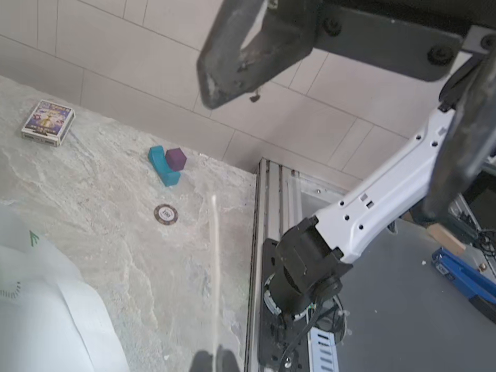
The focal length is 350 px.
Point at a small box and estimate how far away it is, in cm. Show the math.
Location: (48, 122)
Edge pixels: (30, 115), (66, 131)
Span in pixels = √((66 - 30)² + (131 - 115)²) = 39 px
True span ≈ 7.1 cm
Depth = focal length × true span / span in pixels = 350 × 7.1 / 39 = 63.7 cm
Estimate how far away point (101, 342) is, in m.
0.27
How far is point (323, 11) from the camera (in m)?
0.14
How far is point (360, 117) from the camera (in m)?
0.69
